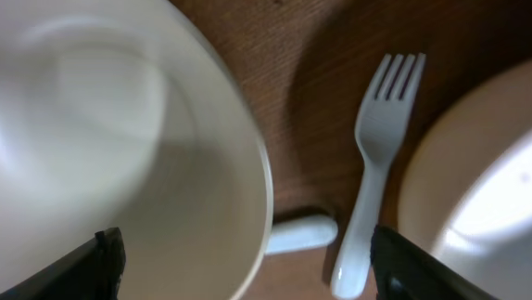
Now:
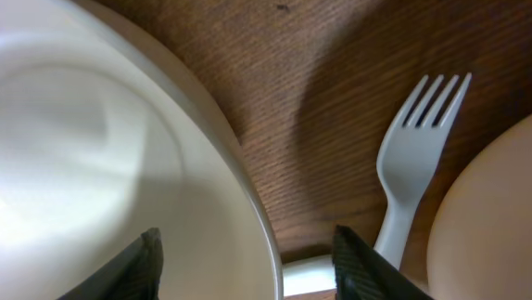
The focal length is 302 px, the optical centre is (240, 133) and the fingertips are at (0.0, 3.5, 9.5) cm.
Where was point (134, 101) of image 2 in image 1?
[158, 76]
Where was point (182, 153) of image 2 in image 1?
[195, 122]
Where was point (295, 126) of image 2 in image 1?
[287, 100]
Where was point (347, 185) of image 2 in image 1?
[331, 152]
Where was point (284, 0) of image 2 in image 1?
out of view
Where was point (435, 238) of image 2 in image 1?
[404, 193]
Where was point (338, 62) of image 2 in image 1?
[322, 46]
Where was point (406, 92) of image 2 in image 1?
[374, 69]
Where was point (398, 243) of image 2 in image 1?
[374, 202]
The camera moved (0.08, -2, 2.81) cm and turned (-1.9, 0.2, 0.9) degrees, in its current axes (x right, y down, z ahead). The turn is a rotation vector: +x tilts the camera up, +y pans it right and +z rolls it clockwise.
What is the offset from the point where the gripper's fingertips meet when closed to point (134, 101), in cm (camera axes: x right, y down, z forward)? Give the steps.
Match in image 1: (158, 76)
Lens distortion: small
With the camera's turn undone = (158, 76) rotated by (1.9, -0.2, -0.9) degrees = (155, 67)
Shift in y = 67 - 101 = -34 px
Pixels from centre = 67 - 133 = -66 px
Depth = (focal length * move down - pixels from centre * move ahead) / shift = (302 * (-2) - (-66) * 2.81) / (-34) = (-604 - (-185.46)) / (-34) = -418.54 / (-34) = 12.3 cm
Right of the camera = (x - centre x) * depth / focal length = (134 - 240) * 12.3 / 302 = -4.3 cm
Down from the camera = (y - centre y) * depth / focal length = (101 - 133) * 12.3 / 302 = -1.3 cm
Offset = (right, down, depth) - fingertips = (-4.3, -1.3, 12.3) - (0.0, 3.5, 9.5) = (-4.3, -4.8, 2.8) cm
If I closed now, would that point be between the fingertips? no
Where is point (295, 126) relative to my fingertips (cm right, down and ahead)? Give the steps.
Match in image 1: (287, 100)
Lens distortion: small
With the camera's turn undone = (287, 100) rotated by (1.9, -0.2, -0.9) degrees = (286, 89)
Shift in y = 89 - 126 = -37 px
Pixels from centre = 89 - 133 = -44 px
Depth = (focal length * move down - pixels from centre * move ahead) / shift = (302 * (-2) - (-44) * 2.81) / (-37) = (-604 - (-123.64)) / (-37) = -480.36 / (-37) = 13.0 cm
Right of the camera = (x - centre x) * depth / focal length = (295 - 240) * 13.0 / 302 = 2.4 cm
Down from the camera = (y - centre y) * depth / focal length = (126 - 133) * 13.0 / 302 = -0.3 cm
Offset = (right, down, depth) - fingertips = (2.4, -0.3, 13.0) - (0.0, 3.5, 9.5) = (2.4, -3.8, 3.5) cm
If I closed now, would that point be between the fingertips? no
